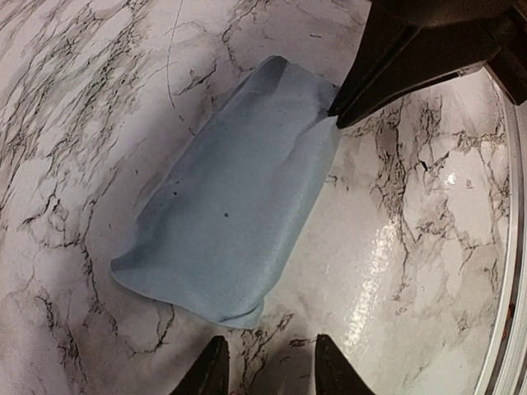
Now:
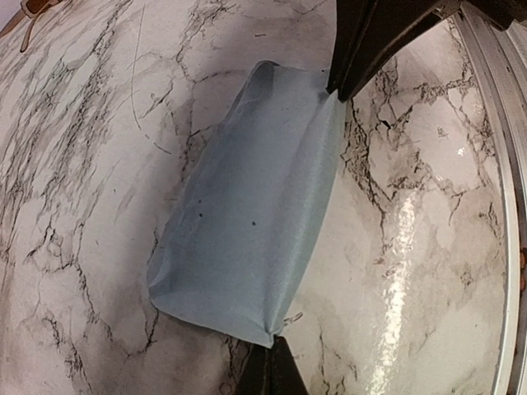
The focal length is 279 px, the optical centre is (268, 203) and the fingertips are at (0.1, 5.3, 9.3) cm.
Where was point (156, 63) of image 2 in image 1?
[198, 36]
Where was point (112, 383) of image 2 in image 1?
[111, 378]
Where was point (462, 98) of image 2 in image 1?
[492, 153]
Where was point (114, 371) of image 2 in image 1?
[114, 366]
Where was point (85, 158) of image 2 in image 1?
[105, 125]
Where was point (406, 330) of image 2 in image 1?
[405, 362]
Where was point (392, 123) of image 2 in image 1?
[429, 165]
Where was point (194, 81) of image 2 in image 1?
[241, 68]
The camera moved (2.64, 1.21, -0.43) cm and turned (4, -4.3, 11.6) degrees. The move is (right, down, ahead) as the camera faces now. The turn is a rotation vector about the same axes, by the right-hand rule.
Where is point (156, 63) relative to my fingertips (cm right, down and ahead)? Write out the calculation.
Same point in image 1: (198, 36)
Lens distortion: too large to triangulate
Estimated depth ~ 16.7 cm
Right of the camera ~ -7.9 cm
Down from the camera ~ -9.7 cm
Offset = (right, down, depth) - fingertips = (-7.9, -9.7, 16.7) - (0.1, 5.3, 9.3) = (-8.0, -15.0, 7.4) cm
Would the fingertips close on that exact spot? no
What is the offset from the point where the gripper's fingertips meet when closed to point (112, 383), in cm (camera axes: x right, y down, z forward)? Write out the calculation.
Same point in image 1: (111, 378)
Lens distortion: too large to triangulate
Estimated depth ~ 9.3 cm
Right of the camera ~ -7.0 cm
Down from the camera ~ 8.1 cm
Offset = (right, down, depth) - fingertips = (-7.0, 8.1, 9.3) - (0.1, 5.3, 9.3) = (-7.1, 2.8, 0.0) cm
Would the fingertips close on that exact spot? no
